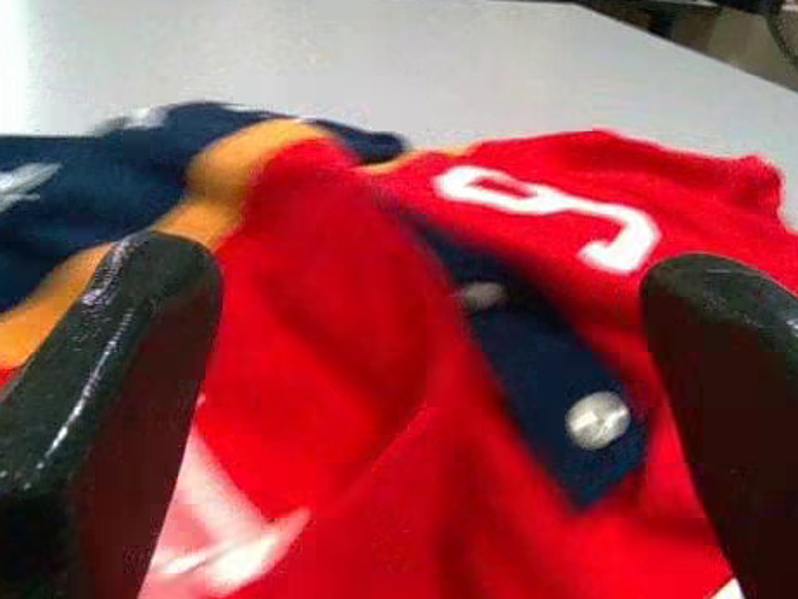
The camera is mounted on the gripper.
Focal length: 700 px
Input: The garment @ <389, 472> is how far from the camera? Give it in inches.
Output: 5.5 inches
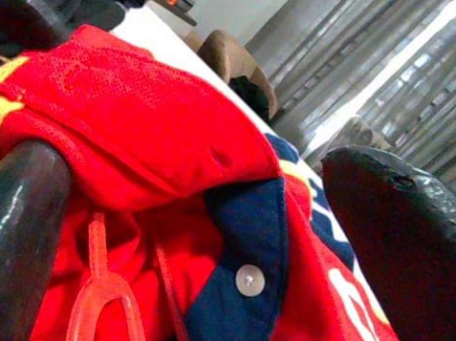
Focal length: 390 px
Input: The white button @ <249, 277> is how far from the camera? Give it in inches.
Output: 5.8 inches
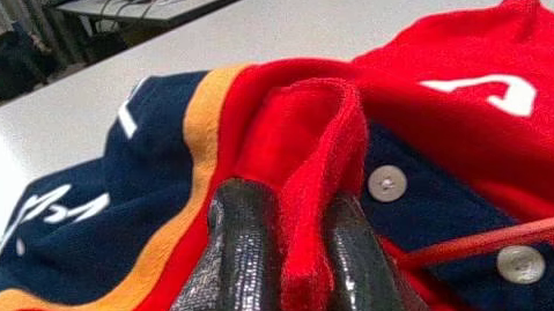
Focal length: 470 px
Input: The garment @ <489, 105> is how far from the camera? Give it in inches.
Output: 5.8 inches
